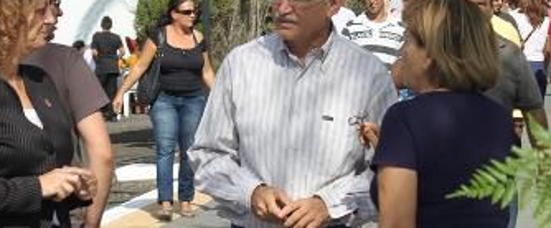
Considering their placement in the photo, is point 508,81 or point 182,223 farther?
point 182,223

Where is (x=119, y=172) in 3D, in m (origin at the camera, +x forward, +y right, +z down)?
(18.30, -1.57, 0.59)

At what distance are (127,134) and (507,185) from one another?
21959mm

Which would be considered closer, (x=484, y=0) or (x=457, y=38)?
(x=457, y=38)

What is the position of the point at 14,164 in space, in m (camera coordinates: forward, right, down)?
(4.86, -0.70, 0.13)

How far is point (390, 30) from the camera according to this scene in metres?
11.2

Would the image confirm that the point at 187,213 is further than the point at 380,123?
Yes

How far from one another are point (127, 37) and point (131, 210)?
17.8 meters

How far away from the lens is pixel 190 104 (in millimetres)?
13454

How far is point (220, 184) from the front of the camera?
519cm

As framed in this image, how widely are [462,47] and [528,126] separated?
1373 millimetres

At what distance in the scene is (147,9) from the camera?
26274 mm

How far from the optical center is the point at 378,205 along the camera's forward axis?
4610 mm

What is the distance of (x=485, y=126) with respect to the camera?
469 centimetres

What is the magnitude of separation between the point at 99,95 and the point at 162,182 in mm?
8371

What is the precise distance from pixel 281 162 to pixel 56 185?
70 centimetres

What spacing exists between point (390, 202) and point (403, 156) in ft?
0.40

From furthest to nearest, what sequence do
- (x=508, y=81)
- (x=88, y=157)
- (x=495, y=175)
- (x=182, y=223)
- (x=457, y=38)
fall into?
(x=182, y=223) → (x=508, y=81) → (x=88, y=157) → (x=457, y=38) → (x=495, y=175)

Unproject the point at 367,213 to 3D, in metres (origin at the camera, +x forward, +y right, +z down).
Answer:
(5.11, 0.26, 0.28)

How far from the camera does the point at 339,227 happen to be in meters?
5.16

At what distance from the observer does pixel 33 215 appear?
15.9 feet

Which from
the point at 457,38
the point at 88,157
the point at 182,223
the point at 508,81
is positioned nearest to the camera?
the point at 457,38

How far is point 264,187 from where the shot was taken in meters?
5.08
